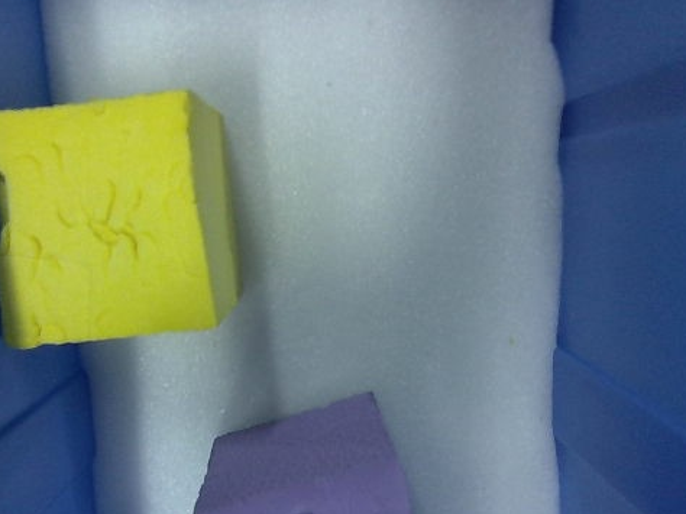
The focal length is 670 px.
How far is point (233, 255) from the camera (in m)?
0.206
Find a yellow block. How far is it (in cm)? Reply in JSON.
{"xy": [102, 216], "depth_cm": 16.4}
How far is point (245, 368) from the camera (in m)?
0.225
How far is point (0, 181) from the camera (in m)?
0.165
